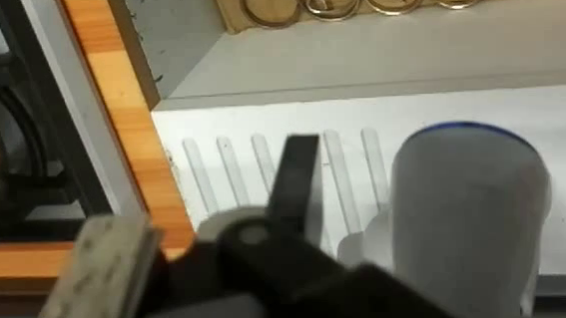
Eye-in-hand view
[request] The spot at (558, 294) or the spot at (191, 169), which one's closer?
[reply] spot at (558, 294)
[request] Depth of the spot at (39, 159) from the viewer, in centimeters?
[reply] 39.4
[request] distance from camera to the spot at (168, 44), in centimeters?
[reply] 40.5
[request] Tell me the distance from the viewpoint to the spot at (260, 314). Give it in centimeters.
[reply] 11.1
